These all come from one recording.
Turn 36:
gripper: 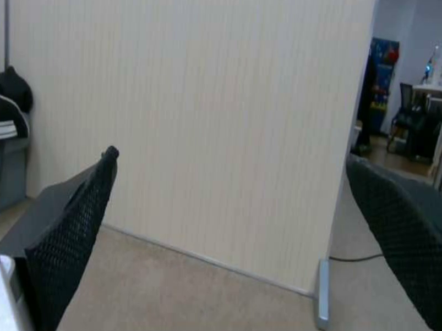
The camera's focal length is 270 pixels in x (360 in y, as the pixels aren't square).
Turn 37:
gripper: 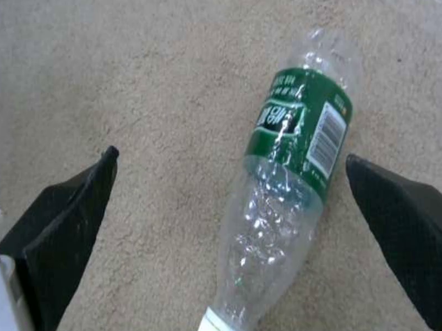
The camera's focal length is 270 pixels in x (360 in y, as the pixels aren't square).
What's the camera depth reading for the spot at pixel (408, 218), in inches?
3.4in
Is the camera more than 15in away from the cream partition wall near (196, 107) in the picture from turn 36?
yes
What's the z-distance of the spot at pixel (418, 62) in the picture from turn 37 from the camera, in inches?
8.3in
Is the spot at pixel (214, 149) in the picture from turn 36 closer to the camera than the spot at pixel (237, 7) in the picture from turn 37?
no
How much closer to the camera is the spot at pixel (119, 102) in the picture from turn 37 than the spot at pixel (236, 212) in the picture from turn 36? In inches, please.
26.9in
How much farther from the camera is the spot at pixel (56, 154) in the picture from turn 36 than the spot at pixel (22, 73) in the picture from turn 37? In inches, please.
30.4in
